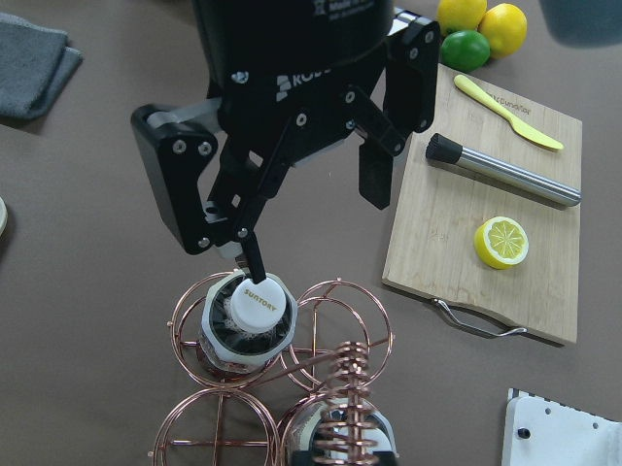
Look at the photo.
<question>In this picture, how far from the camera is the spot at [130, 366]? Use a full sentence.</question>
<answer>The spot at [130, 366] is at a depth of 42.2 cm.</answer>
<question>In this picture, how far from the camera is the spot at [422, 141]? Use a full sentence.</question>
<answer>The spot at [422, 141] is at a depth of 57.7 cm.</answer>
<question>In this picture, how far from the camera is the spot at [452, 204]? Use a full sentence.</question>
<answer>The spot at [452, 204] is at a depth of 55.0 cm.</answer>
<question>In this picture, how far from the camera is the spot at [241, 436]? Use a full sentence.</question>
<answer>The spot at [241, 436] is at a depth of 42.2 cm.</answer>
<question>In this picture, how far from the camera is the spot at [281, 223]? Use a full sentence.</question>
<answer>The spot at [281, 223] is at a depth of 50.6 cm.</answer>
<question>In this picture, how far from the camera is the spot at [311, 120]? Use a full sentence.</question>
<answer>The spot at [311, 120] is at a depth of 19.7 cm.</answer>
